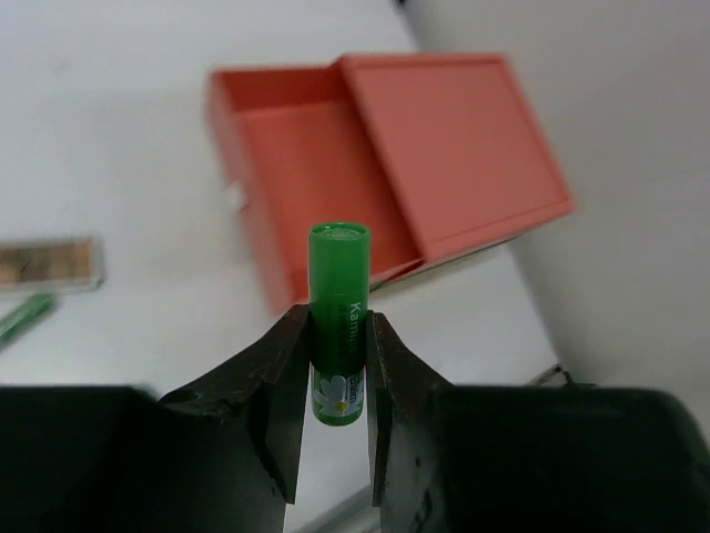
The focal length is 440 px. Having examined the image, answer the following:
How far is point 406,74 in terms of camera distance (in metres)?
0.369

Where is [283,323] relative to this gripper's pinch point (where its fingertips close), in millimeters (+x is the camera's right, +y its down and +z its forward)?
(-15, -1, -23)

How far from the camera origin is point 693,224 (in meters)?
0.533

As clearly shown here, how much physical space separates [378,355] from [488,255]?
59.3cm

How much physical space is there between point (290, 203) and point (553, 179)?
0.253m

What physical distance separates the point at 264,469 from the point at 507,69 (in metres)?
0.462

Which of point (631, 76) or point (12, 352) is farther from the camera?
point (631, 76)

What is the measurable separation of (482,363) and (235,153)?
16.90 inches

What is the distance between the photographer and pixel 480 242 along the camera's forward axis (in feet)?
1.163

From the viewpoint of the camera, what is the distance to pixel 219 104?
350 millimetres

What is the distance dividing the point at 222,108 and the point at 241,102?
2.6 cm

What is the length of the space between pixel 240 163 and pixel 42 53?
12.08 inches

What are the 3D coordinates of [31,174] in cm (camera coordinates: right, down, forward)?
(-31.5, -9.3, 42.0)

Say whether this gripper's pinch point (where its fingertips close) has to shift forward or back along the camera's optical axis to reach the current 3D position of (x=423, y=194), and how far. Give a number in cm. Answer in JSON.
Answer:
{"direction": "forward", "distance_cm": 19.1}

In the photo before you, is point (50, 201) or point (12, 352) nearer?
point (12, 352)

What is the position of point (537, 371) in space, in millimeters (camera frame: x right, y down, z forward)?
(268, 148, 638)

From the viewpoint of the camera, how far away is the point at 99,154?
1.487ft

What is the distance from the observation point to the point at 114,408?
3.8 cm

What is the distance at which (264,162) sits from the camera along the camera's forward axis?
1.197 feet

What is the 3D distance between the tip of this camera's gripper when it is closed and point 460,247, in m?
0.214

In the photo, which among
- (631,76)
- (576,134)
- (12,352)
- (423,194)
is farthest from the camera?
(576,134)

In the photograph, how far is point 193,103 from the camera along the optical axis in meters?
0.516

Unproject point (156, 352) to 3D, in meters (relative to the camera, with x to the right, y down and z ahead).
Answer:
(-0.194, 0.080, 0.425)

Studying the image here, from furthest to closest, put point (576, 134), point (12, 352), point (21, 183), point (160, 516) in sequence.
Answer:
point (576, 134)
point (21, 183)
point (12, 352)
point (160, 516)

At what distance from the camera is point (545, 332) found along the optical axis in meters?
0.668

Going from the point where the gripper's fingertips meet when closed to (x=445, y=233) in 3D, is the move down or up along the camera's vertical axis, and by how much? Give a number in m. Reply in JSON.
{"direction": "up", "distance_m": 0.045}

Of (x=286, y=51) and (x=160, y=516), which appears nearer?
(x=160, y=516)
